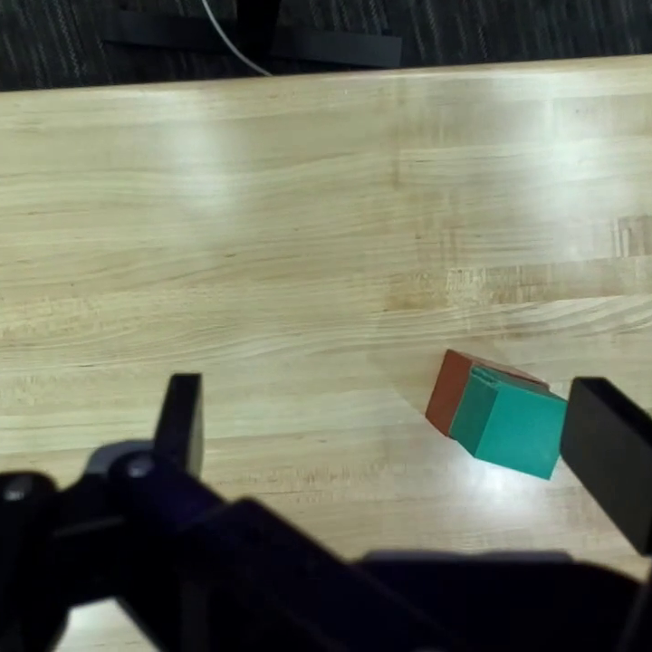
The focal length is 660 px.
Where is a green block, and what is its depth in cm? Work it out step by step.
Location: (511, 415)
Endpoints: (497, 462), (524, 380)
Span in pixels = √((524 − 497)² + (462 − 380)²) = 86 px
Physical span ≈ 4.8 cm
Depth = focal length × physical span ÷ span in pixels = 660 × 4.8 ÷ 86 = 36.8 cm
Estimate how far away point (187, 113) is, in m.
0.435
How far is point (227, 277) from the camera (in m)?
0.445
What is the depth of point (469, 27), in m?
1.471
